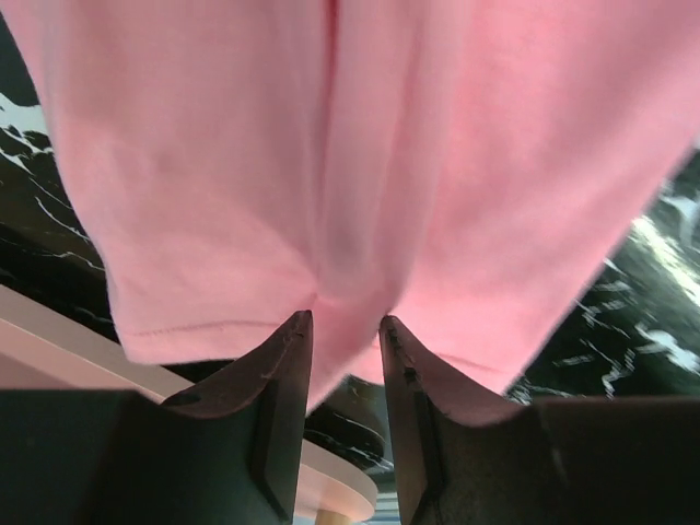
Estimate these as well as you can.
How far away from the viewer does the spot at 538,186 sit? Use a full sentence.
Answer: The distance from the camera to the spot at 538,186 is 11.1cm.
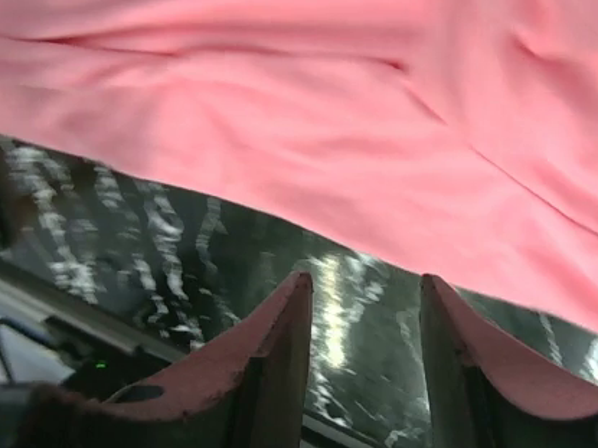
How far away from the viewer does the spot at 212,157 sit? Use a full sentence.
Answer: The distance from the camera to the spot at 212,157 is 32.3cm.
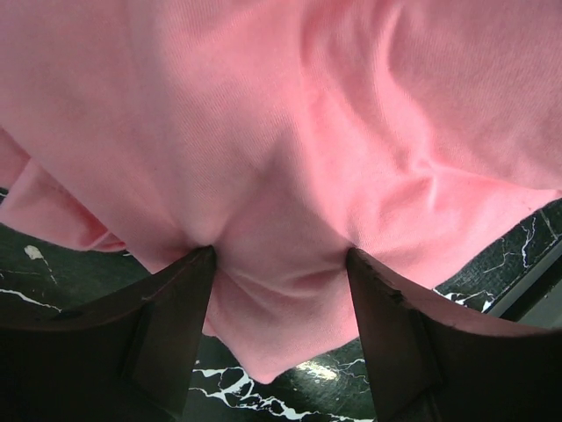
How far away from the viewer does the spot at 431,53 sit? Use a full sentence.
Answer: The distance from the camera to the spot at 431,53 is 10.3cm.
